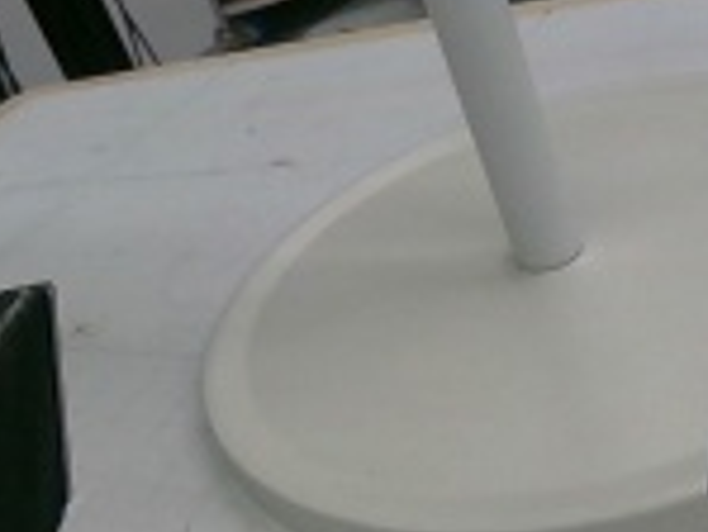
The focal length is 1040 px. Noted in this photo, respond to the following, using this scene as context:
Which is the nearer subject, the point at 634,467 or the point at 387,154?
the point at 634,467

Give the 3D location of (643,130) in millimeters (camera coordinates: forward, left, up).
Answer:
(326, -89, 41)

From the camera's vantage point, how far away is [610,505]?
0.202 meters

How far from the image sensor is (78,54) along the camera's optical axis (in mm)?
1515

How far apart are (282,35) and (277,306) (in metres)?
2.616

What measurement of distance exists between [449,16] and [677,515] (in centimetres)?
12.6

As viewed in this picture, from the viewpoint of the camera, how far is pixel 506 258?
0.294 meters

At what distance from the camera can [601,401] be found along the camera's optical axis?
0.228 m

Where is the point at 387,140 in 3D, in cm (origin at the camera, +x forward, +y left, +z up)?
(42.8, -1.3, 5.1)

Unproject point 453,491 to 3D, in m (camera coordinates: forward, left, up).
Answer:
(0.220, -0.021, -0.048)

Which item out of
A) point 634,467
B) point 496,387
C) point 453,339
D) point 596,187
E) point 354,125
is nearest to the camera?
point 634,467

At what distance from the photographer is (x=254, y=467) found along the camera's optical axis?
0.250 m

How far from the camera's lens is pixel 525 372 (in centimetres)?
24.5

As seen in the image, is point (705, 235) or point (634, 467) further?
point (705, 235)

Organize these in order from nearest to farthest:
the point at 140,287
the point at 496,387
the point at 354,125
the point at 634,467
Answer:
the point at 634,467 → the point at 496,387 → the point at 140,287 → the point at 354,125

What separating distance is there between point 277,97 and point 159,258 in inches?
5.90

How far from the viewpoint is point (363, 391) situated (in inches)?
10.31

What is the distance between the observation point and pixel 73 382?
34.7cm

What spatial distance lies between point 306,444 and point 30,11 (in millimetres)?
1386

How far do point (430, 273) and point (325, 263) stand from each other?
0.139ft

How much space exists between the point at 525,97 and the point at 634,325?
0.204 feet

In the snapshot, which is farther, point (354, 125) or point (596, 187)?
point (354, 125)

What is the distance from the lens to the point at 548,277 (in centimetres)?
27.8
